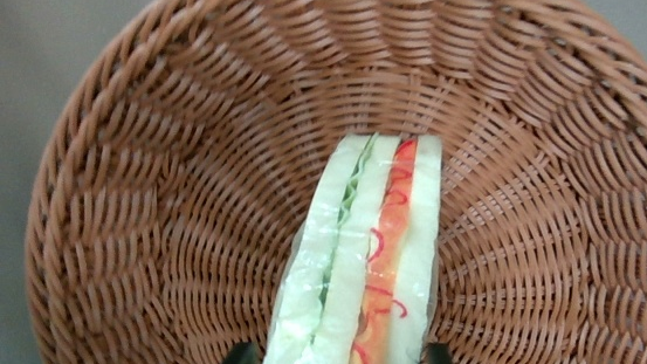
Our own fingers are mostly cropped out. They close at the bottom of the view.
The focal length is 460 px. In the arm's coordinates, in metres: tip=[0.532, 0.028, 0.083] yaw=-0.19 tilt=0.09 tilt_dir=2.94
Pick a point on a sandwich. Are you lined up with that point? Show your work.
Sandwich: pixel (366, 270)
Where the gripper would land: (343, 362)
Gap right in the image ≈ 0.009 m
Gap up in the image ≈ 0.034 m
Image right, in the arm's axes = (cos(yaw), sin(yaw)) = (cos(-0.19), sin(-0.19)) = (0.982, -0.189)
Image up, in the arm's axes = (-sin(yaw), cos(yaw)) = (0.189, 0.982)
Move = gap right × image right + gap up × image up = 0.009 × (0.982, -0.189) + 0.034 × (0.189, 0.982) = (0.015, 0.032) m
Goal = tip + move = (0.532, 0.028) + (0.015, 0.032) = (0.547, 0.060) m
Distance to move = √(0.015² + 0.032²) = 0.035 m
Lined up (within 0.02 m)? 0.035 ≥ 0.02, so no
